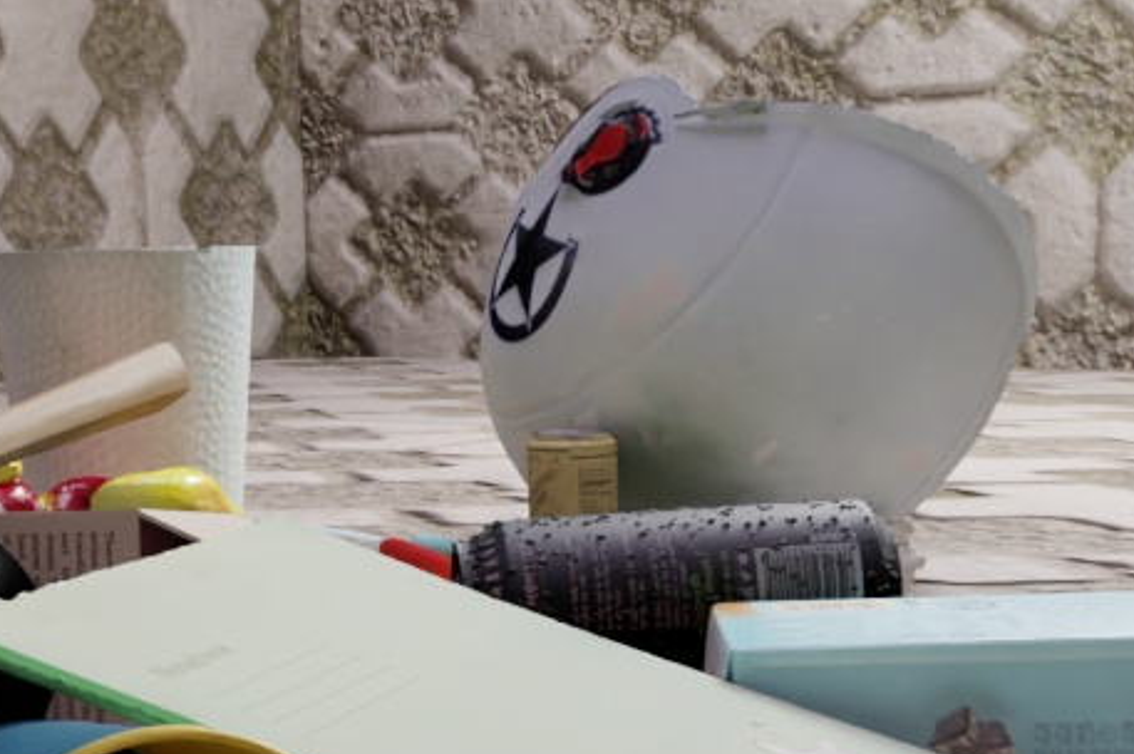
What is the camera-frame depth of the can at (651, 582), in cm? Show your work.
Edge pixels: (454, 579), (902, 553)
True size across the view ≈ 14.1 cm
Apparent size = √((902 - 454)² + (579 - 553)²) = 449 px
Focal length ≈ 2280 px
Distance = focal length × true size / apparent size = 2280 × 14.1 / 449 = 71.6 cm
